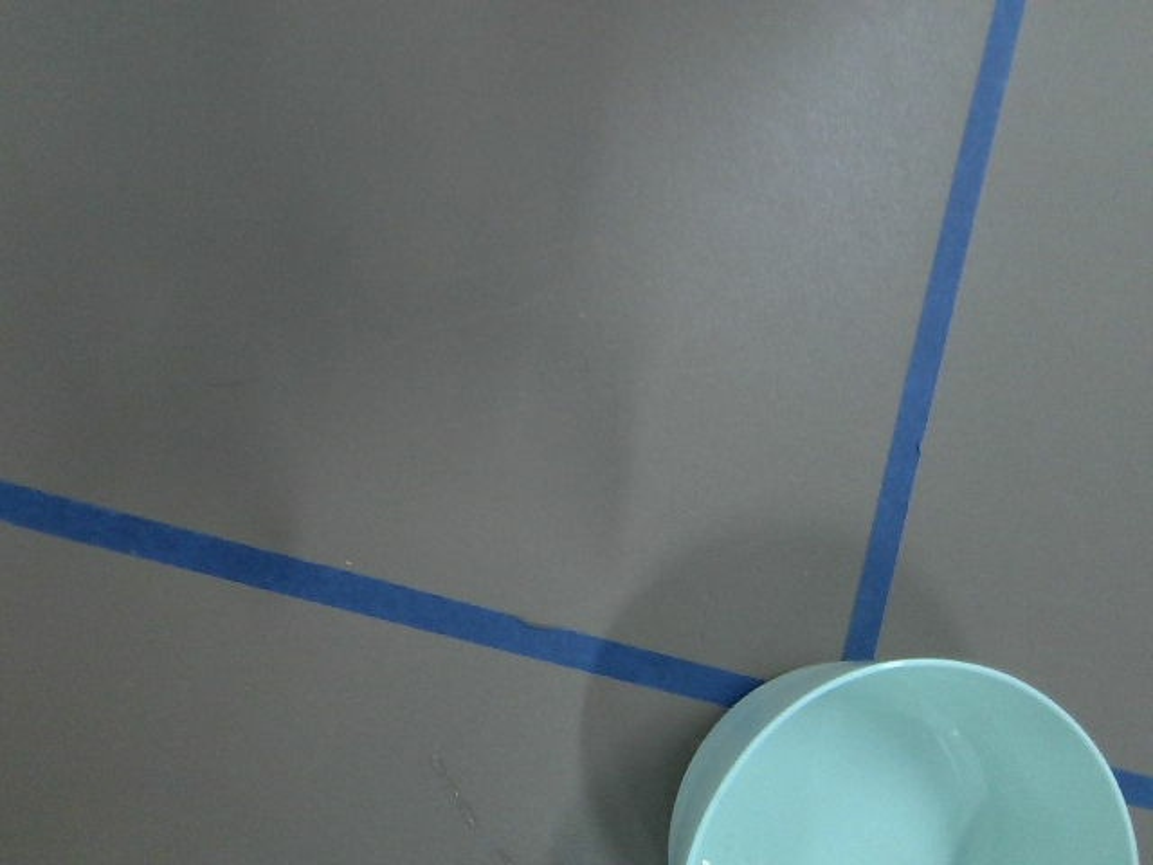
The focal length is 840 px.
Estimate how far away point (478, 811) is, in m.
0.22
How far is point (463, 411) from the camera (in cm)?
22.3
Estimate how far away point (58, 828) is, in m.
0.20
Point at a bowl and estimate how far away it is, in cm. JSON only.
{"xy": [926, 761], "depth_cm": 23.5}
